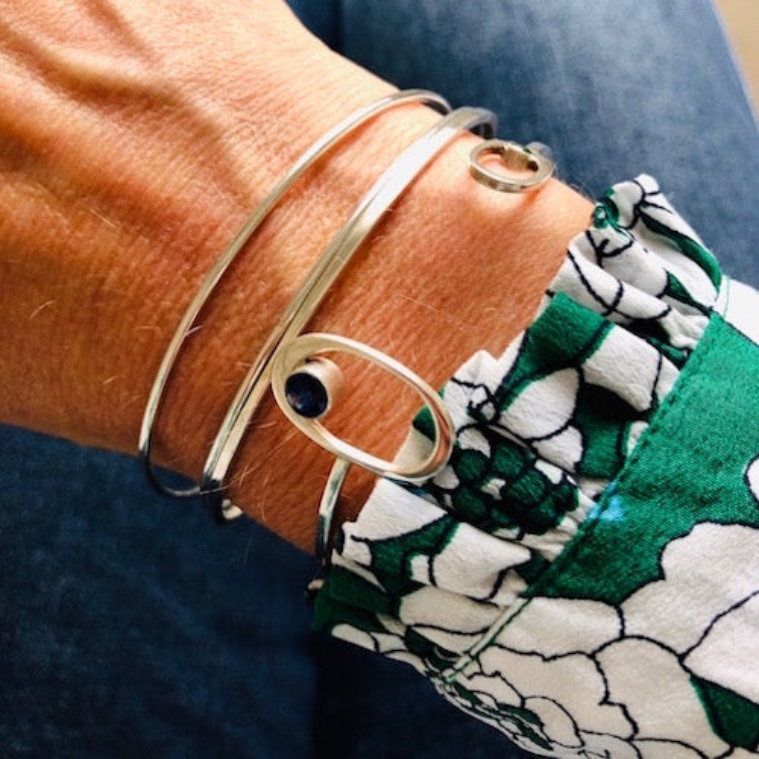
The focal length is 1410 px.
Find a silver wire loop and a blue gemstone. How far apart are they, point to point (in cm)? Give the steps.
Silver wire loop: pixel (236, 251), depth ≈ 18.4 cm
Blue gemstone: pixel (307, 395), depth ≈ 17.2 cm
Difference across the image ≈ 2.1 cm
Depth difference = 18.4 − 17.2 = 1.2 cm
Total distance = √(difference across the image² + depth difference²) = √(2.1² + 1.2²) = 2.4 cm
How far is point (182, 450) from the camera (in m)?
0.20
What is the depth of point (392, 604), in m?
0.18
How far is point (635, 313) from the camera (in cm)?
17.6
